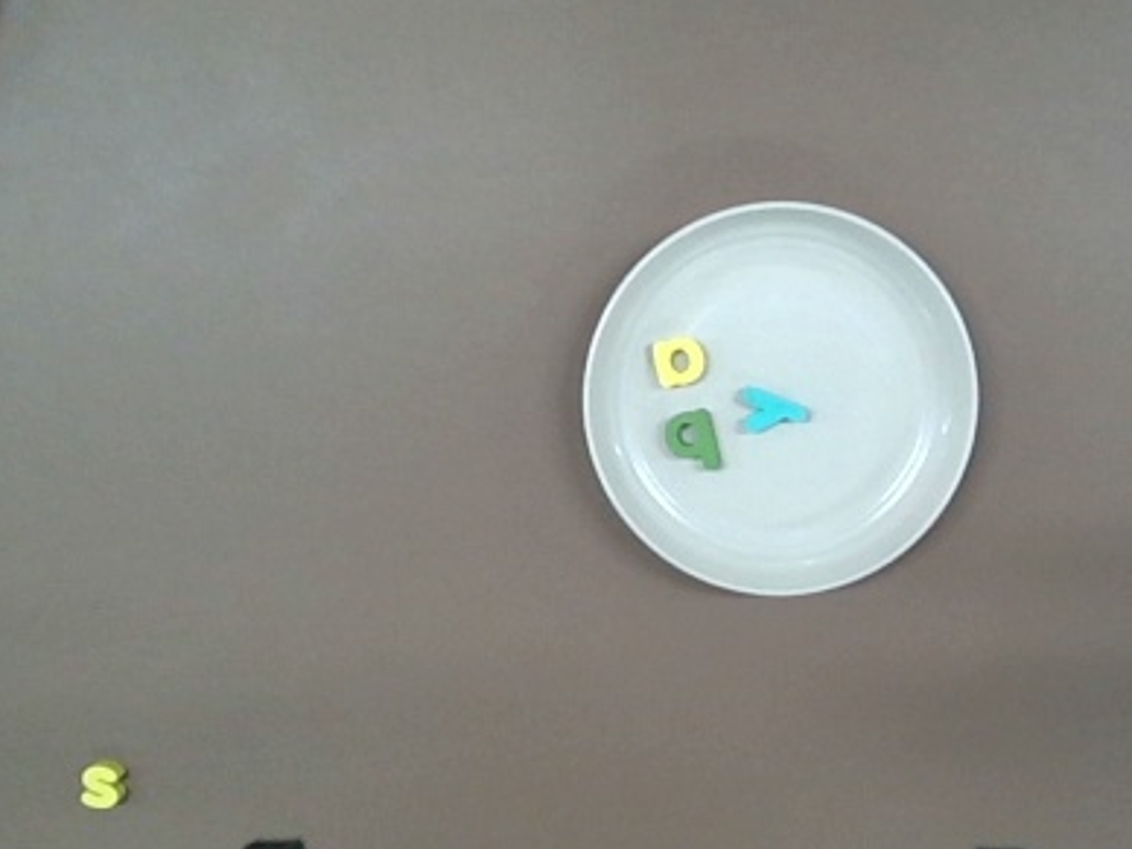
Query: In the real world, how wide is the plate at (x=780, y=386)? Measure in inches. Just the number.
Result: 7.8
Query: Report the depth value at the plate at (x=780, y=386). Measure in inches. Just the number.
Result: 23.1
